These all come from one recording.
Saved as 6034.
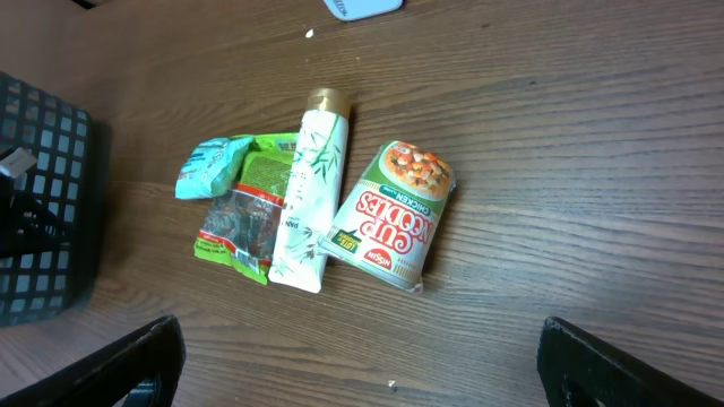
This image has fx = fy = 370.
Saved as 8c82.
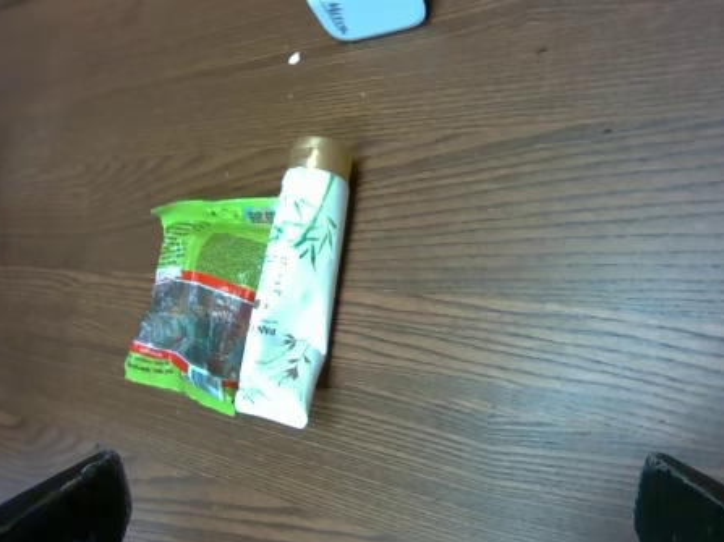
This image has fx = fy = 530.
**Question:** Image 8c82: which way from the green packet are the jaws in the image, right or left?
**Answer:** Right

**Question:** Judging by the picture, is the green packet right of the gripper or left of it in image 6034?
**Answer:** Left

